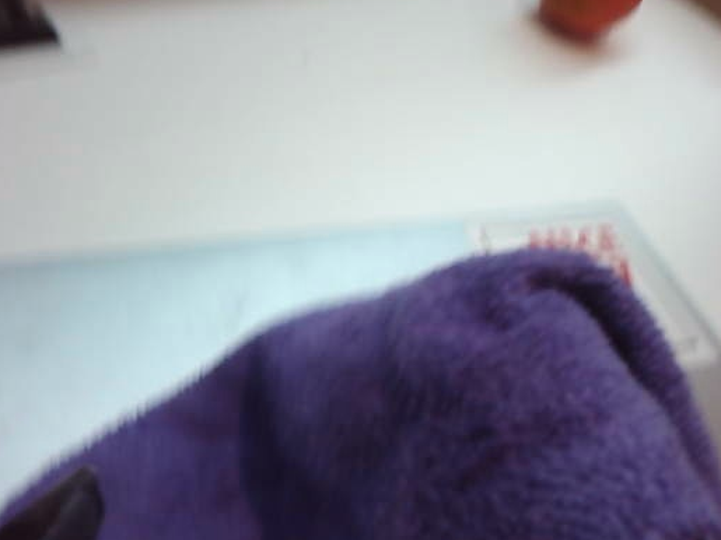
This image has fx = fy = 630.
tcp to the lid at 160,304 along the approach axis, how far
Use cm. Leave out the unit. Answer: 12.0
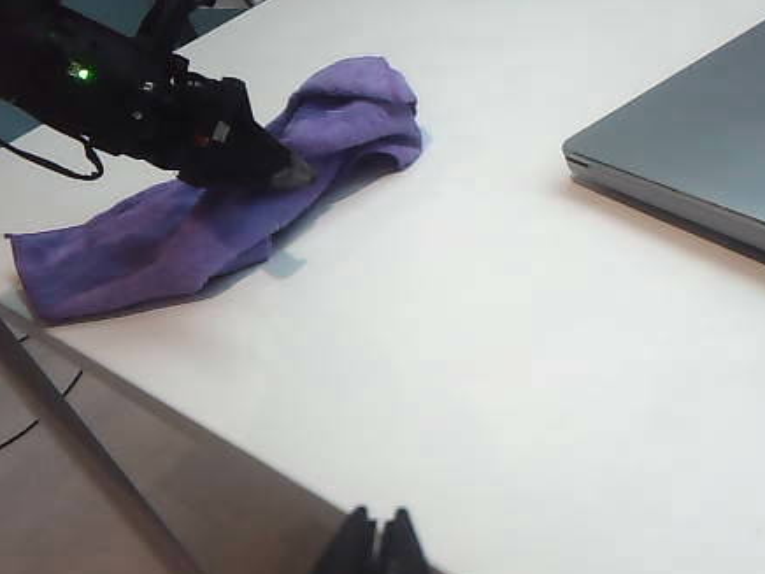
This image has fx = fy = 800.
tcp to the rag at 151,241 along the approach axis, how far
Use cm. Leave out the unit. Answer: 35.8
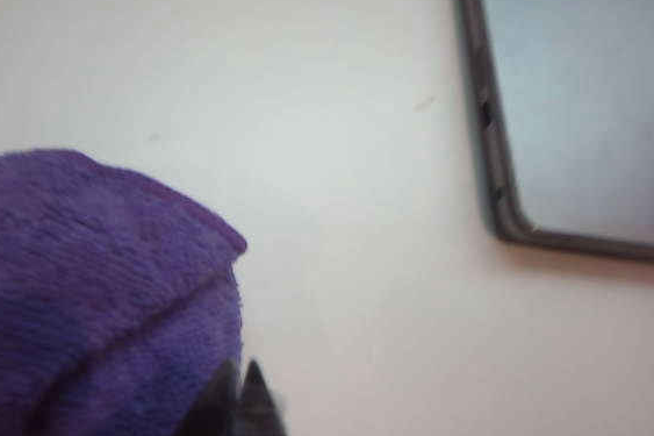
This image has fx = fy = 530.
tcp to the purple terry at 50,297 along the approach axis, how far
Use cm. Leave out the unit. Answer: 2.9
